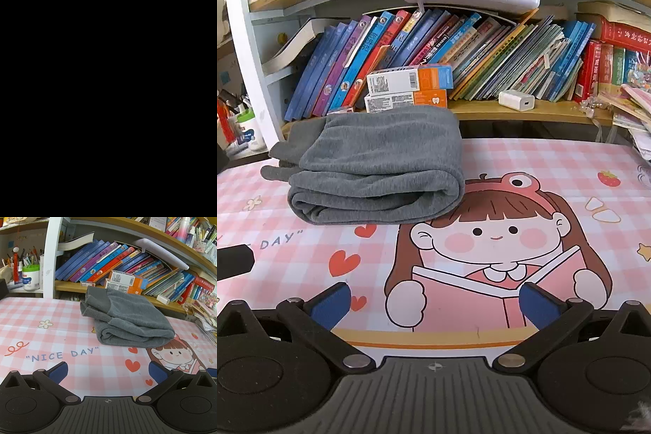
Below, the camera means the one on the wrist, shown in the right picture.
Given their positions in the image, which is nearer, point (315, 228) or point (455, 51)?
point (315, 228)

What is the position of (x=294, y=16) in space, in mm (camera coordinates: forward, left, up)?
(445, 348, 505)

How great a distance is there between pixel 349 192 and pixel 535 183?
224 mm

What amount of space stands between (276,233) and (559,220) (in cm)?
33.6

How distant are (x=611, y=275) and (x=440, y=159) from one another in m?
0.199

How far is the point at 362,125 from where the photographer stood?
1.030 ft

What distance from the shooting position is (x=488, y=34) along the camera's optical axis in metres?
0.391

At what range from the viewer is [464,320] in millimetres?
193

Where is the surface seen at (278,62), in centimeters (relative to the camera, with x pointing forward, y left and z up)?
(37.4, 29.6, 29.5)

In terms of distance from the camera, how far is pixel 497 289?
0.210m

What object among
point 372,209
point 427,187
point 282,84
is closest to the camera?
point 427,187

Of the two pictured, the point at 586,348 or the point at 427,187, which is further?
the point at 427,187

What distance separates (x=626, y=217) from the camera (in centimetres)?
25.7

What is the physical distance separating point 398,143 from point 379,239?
0.366 ft

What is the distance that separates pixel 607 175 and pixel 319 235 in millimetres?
396

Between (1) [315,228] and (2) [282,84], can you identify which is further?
(2) [282,84]

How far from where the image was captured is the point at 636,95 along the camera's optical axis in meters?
0.321

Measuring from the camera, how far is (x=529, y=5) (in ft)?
0.878

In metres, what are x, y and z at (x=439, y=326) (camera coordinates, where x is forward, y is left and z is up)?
(0.190, -0.004, -0.084)

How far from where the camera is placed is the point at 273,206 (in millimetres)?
335

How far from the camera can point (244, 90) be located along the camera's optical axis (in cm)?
54.5

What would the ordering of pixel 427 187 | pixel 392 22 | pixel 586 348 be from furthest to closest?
1. pixel 392 22
2. pixel 427 187
3. pixel 586 348

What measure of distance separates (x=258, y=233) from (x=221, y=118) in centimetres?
38.3
